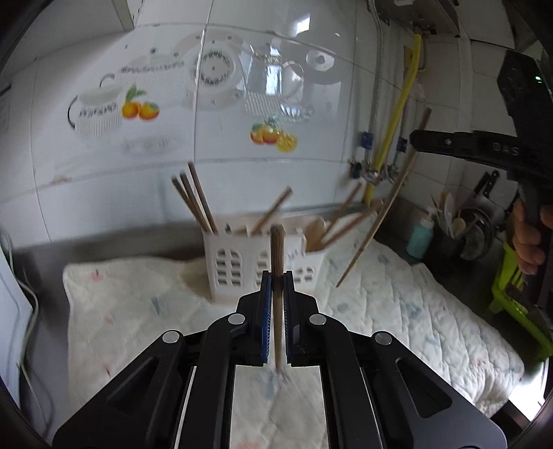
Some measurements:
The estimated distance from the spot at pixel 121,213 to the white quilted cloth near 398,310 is twenty-two inches.
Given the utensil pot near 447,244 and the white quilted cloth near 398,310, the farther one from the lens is the utensil pot.
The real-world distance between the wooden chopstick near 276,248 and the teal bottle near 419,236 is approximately twenty-two inches.
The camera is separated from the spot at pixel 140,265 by twelve inches.
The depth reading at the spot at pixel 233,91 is twelve inches.
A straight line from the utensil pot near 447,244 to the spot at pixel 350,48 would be twenty-two inches long.
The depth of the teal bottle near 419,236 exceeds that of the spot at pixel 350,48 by seven inches.
